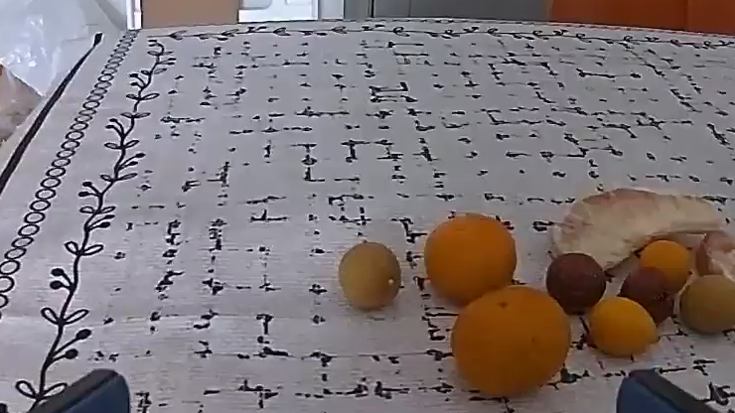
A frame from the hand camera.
In image terms, which way, right or left, should the gripper shift to go from the orange at (514, 334) over to the round brown fruit at (712, 302)?
right

Working leftmost-first in the camera view, which should be grasped before the other, the orange at (514, 334) or the round brown fruit at (712, 302)?
the orange

